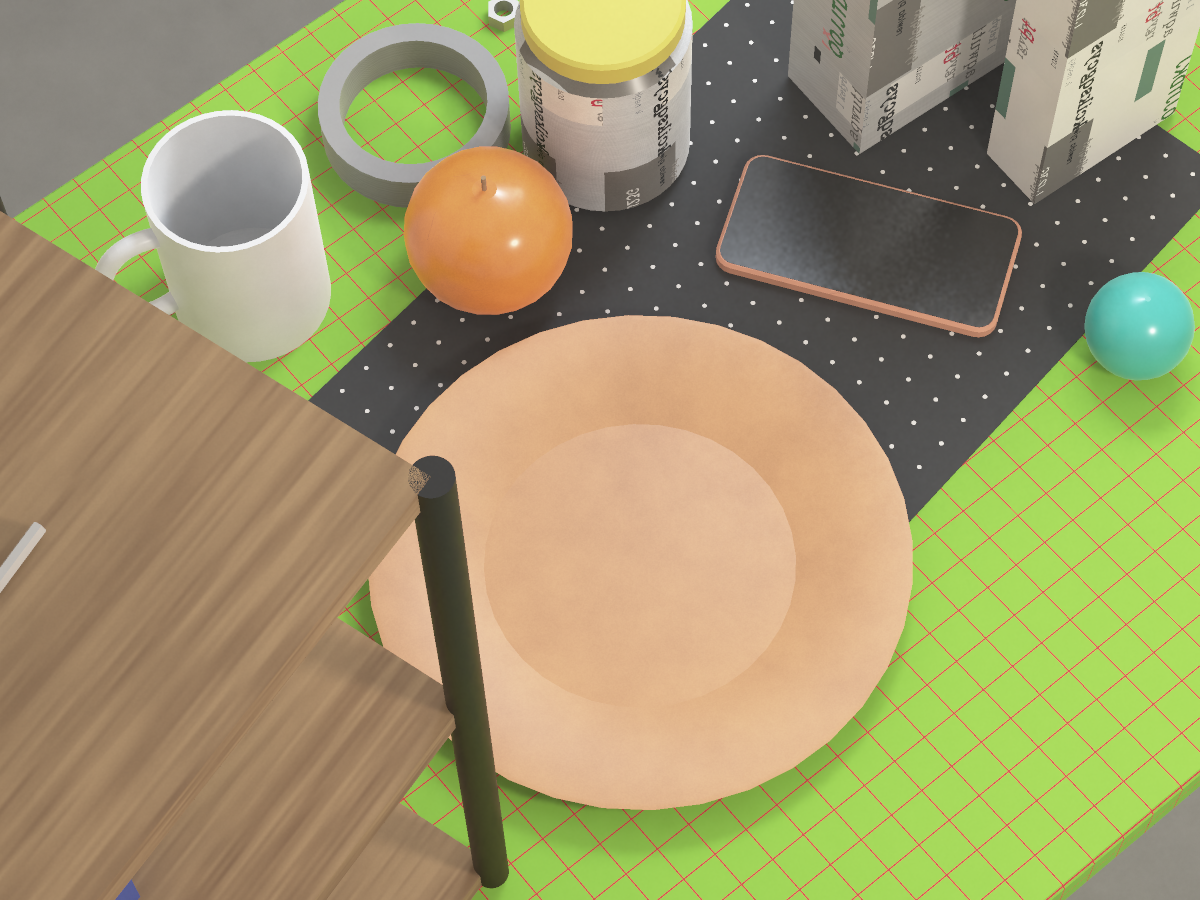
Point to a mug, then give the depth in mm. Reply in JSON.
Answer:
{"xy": [232, 204], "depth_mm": 1418}

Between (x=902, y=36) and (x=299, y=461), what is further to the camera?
(x=902, y=36)

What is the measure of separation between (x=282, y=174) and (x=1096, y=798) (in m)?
0.49

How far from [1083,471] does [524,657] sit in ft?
0.94

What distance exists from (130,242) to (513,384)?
0.648 ft

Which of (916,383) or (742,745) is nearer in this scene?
(742,745)

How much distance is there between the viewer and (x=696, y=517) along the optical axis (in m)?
1.36

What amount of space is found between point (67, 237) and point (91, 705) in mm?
591

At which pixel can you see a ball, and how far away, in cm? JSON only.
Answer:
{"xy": [1139, 326], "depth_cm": 135.3}

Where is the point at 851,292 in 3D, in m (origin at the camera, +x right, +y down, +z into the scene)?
(0.125, -0.079, 1.411)

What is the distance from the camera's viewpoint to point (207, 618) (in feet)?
2.98

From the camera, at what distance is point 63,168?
232.1cm

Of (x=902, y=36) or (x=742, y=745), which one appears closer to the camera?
(x=742, y=745)

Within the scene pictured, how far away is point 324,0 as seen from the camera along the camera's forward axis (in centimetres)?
239.5

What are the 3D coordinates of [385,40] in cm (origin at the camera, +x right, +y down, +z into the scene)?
(-11.1, -21.2, 146.7)

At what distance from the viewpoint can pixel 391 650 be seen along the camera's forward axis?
1318mm

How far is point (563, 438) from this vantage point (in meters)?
1.38

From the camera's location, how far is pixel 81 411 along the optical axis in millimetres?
943

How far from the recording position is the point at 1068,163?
1.43 meters
